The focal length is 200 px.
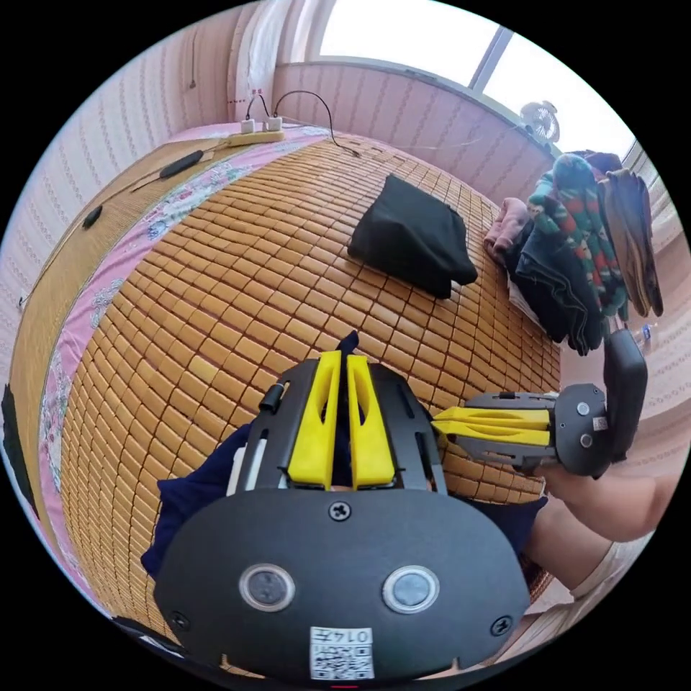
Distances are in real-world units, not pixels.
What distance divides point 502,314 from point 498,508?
411mm

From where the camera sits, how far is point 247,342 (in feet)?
0.895

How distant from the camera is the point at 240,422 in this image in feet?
0.787

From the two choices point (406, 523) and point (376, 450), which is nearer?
point (406, 523)

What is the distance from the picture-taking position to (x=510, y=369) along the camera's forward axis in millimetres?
343

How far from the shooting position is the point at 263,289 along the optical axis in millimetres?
301

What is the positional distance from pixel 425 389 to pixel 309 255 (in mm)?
302

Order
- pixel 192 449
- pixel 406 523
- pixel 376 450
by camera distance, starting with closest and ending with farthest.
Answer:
pixel 406 523 → pixel 376 450 → pixel 192 449

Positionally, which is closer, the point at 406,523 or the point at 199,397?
the point at 406,523

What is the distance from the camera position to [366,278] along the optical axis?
340 millimetres

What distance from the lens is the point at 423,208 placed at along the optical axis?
0.358m

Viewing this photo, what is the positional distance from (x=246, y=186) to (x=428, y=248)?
48.2 centimetres

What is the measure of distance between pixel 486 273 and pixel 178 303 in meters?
0.665

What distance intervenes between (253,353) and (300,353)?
0.226 feet

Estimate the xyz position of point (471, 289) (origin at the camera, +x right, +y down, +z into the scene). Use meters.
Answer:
(0.272, -0.140, 0.386)

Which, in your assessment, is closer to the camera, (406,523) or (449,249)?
(406,523)

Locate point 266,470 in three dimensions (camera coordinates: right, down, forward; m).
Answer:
(-0.028, 0.040, 0.060)

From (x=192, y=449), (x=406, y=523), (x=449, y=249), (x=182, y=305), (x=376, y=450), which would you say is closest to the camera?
(x=406, y=523)

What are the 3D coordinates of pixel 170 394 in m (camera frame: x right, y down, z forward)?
(-0.261, 0.060, 0.227)

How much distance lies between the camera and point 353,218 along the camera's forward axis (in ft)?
1.267

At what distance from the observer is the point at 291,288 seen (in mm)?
310

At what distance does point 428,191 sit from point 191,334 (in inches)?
28.89

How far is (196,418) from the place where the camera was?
0.746 ft
